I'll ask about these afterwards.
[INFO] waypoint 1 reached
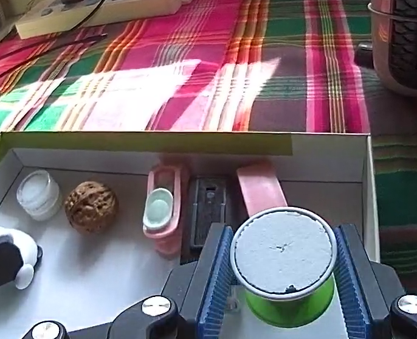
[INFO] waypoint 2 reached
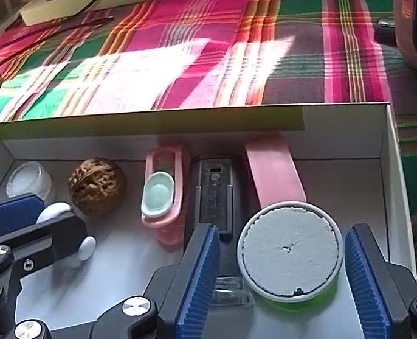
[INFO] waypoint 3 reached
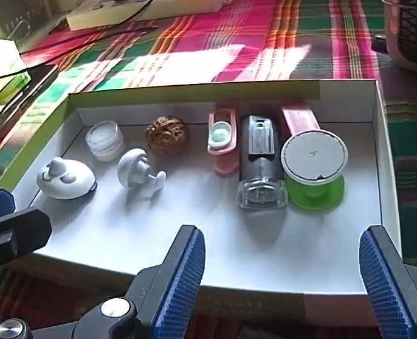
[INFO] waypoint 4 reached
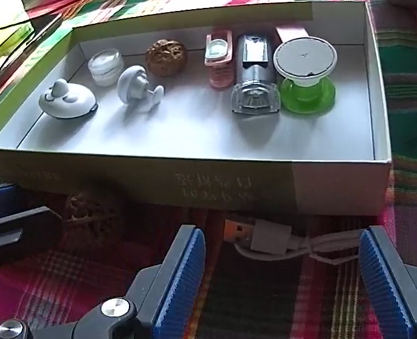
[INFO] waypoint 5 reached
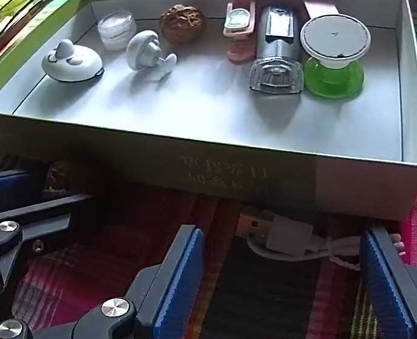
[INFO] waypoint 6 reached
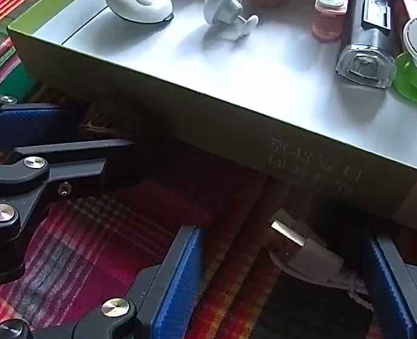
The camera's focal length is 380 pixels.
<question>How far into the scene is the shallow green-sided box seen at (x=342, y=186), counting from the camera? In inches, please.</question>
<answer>4.9</answer>
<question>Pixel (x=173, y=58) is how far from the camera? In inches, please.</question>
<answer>7.6</answer>
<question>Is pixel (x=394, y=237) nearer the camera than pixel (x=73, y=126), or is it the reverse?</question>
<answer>pixel (x=394, y=237)</answer>
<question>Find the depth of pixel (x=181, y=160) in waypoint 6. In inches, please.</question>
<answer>6.2</answer>
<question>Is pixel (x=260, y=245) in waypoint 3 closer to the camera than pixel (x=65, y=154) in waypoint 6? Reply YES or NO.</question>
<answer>NO</answer>
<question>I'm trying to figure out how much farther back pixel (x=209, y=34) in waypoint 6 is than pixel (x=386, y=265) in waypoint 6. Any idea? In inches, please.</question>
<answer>4.3</answer>
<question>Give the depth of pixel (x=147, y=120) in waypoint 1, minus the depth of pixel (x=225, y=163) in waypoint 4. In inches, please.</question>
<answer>4.6</answer>
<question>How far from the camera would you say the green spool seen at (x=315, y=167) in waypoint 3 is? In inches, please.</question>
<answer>7.0</answer>
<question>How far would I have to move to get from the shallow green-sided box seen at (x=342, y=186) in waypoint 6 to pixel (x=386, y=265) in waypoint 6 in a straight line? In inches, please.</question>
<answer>1.6</answer>
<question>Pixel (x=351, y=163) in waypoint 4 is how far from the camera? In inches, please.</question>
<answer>5.0</answer>
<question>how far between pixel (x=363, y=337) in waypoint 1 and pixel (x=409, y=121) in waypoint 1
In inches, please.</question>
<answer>6.9</answer>
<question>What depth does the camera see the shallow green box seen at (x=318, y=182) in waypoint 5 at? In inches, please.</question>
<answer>4.9</answer>
